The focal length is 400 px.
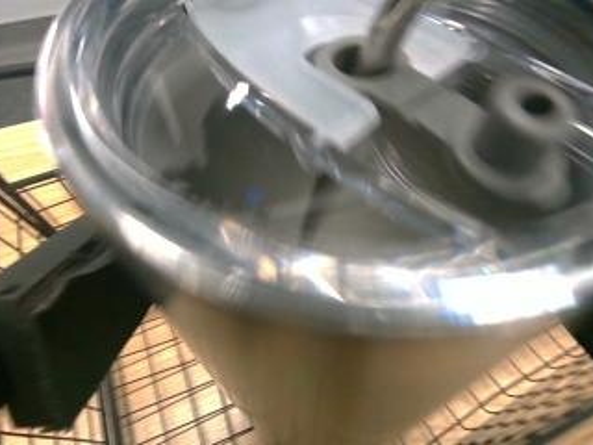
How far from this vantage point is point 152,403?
18.2 cm

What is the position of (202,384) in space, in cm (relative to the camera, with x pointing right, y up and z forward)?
(-4.2, -7.4, 18.5)

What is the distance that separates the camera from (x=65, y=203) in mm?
246

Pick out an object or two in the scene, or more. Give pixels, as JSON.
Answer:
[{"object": "cup", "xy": [345, 186]}]

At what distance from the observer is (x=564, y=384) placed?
0.18 m

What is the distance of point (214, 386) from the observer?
18.5 centimetres

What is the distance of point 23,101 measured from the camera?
1243 millimetres

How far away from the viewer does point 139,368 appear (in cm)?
19.1

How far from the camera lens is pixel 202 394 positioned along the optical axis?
0.18 meters

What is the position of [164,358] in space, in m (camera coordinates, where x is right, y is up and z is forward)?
(-0.062, -0.064, 0.192)

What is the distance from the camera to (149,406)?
18.1 centimetres
